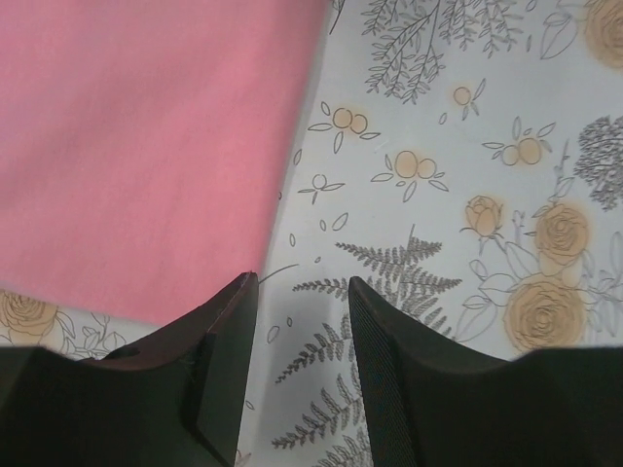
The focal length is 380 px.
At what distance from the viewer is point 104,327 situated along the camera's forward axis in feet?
0.559

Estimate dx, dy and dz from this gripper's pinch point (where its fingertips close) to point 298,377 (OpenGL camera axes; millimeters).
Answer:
(-1, -46, -25)

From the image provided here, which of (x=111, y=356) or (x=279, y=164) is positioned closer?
(x=111, y=356)

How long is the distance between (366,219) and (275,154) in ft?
0.167

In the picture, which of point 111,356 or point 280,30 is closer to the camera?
point 111,356

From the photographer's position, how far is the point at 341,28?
0.178 meters

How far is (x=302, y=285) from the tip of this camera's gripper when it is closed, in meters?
0.026

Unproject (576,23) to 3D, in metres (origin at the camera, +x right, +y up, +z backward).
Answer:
(0.133, 0.104, -0.184)

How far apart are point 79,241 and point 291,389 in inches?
4.42

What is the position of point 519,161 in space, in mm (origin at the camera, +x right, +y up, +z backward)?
(103, 36, -181)

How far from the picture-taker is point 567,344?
18.1 cm

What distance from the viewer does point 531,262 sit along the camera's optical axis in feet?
0.592

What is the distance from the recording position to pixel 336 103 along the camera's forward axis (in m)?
0.177

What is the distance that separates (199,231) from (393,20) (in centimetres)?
13.4

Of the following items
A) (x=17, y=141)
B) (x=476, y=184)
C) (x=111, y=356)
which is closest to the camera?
(x=111, y=356)

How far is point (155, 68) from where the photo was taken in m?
0.158

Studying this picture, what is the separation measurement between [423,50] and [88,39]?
149mm

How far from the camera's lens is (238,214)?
0.548 feet

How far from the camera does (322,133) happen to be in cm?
17.7

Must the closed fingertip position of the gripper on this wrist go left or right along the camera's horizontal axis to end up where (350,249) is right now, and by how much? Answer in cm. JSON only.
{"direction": "right", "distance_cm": 2.3}

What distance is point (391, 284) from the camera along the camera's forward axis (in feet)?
0.581

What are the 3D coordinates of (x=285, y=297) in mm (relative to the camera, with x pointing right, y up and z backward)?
(-8, -27, -174)

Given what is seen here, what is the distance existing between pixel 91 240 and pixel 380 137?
0.441 feet

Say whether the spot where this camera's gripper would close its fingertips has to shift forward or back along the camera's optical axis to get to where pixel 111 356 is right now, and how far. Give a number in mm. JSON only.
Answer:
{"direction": "back", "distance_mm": 77}

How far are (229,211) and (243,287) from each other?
5.0 centimetres

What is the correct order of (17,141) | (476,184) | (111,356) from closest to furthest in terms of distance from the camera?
1. (111,356)
2. (17,141)
3. (476,184)

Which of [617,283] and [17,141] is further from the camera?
[617,283]
